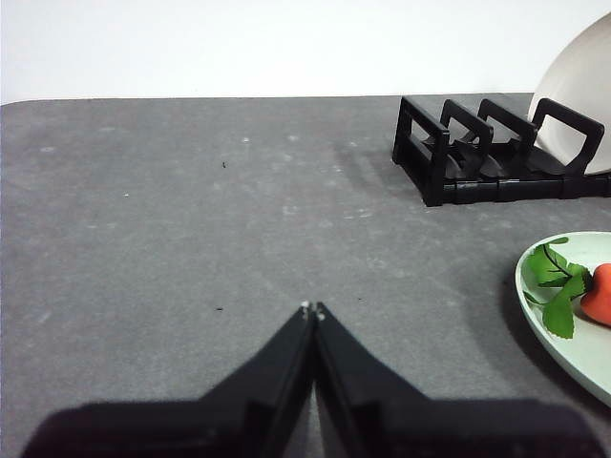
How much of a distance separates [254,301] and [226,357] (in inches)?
2.02

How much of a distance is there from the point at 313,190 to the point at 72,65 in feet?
1.577

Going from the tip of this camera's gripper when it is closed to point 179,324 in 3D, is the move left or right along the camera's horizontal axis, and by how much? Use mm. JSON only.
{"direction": "left", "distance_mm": 89}

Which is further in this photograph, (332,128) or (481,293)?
(332,128)

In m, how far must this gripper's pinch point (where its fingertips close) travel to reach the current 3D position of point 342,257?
0.231

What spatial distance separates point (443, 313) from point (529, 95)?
0.663 meters

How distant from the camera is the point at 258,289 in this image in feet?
1.059

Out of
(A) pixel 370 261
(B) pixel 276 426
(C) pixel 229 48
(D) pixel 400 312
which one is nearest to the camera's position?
(B) pixel 276 426

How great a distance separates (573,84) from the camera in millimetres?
527

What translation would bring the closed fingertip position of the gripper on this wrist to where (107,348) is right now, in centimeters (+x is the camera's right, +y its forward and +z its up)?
(-12.8, 13.9, -4.8)

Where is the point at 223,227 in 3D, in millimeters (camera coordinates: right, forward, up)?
(-80, 391, 2)

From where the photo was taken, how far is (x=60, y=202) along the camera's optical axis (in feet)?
1.374

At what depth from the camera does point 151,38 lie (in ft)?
2.214

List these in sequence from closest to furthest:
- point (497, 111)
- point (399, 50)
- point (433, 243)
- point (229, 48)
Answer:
point (433, 243)
point (497, 111)
point (229, 48)
point (399, 50)

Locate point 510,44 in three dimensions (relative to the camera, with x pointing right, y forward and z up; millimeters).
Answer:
(353, 779, 332)

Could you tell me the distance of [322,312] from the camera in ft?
0.398

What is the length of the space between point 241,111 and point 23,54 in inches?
13.24

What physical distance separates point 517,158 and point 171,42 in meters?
0.536

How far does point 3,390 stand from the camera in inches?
9.62

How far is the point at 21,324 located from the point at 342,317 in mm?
212

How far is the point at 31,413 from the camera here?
0.234m

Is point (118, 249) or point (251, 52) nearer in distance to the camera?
point (118, 249)

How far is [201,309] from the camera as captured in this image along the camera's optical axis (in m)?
0.303

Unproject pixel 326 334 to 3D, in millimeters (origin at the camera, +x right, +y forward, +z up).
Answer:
(3, 107, -26)

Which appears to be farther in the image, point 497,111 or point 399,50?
point 399,50

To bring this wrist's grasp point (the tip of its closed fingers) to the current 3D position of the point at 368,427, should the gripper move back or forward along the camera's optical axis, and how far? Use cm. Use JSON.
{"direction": "back", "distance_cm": 7.0}

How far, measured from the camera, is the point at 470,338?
0.291 meters
